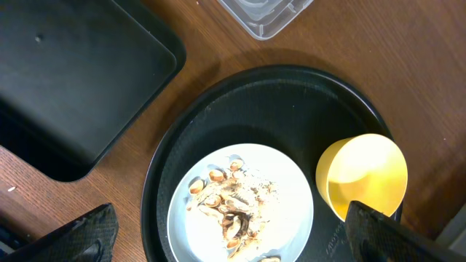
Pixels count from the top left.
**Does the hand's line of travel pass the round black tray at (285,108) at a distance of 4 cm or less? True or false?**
false

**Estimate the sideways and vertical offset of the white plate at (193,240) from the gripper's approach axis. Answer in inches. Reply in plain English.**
Aligning the claw with the white plate at (193,240) in the end effector's frame takes 2.0 in to the left and 7.1 in down.

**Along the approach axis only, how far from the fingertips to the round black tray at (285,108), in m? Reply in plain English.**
The forward distance from the fingertips along the approach axis to the round black tray at (285,108) is 0.228 m.

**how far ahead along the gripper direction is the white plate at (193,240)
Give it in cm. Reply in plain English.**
To be level with the white plate at (193,240), the gripper must still advance 13.4 cm.

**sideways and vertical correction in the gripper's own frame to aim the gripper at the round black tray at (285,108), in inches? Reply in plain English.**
The sideways and vertical offset from the gripper's axis to the round black tray at (285,108) is 2.8 in to the right and 1.6 in down.

